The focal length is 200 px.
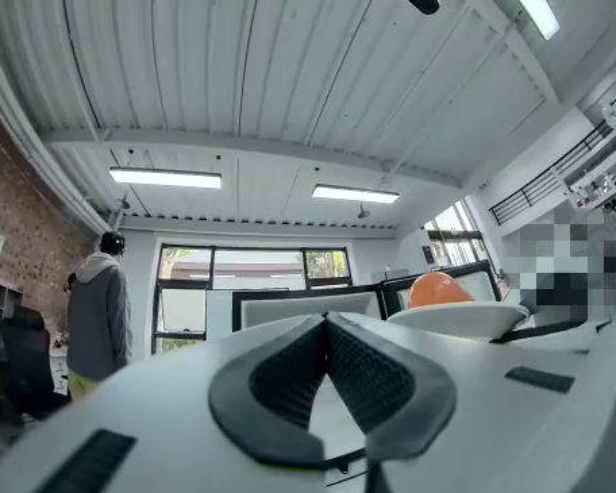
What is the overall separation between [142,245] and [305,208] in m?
2.903

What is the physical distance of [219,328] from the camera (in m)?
2.765

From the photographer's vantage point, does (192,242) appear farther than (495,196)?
No

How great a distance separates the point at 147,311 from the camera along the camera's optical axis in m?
2.783

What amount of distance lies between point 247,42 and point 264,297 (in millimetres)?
1682

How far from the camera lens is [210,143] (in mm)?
1671

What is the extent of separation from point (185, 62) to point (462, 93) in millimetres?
2607

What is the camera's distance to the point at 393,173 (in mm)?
2304

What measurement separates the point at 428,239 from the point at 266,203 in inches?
171.10

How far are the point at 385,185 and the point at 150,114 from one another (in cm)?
308.5

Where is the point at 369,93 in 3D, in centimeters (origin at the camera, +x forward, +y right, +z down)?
(149.0, 55.2, -138.1)

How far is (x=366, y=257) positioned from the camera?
4.220 m

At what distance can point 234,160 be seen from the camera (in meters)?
2.118

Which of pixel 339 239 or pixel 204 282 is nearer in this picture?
pixel 204 282

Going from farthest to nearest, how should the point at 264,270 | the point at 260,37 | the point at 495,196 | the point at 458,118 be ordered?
the point at 495,196
the point at 264,270
the point at 458,118
the point at 260,37

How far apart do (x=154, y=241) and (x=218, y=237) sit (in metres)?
1.126

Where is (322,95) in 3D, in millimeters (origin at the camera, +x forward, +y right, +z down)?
(1489, 110, -1321)

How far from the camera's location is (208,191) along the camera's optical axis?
2.602 metres

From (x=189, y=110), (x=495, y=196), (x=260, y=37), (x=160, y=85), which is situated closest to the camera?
(x=260, y=37)

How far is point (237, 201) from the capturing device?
2927 millimetres

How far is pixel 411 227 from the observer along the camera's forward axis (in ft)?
13.512

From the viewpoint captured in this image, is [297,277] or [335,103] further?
[297,277]

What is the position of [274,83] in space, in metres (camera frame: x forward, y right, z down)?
(1.348, -0.295, -1.327)
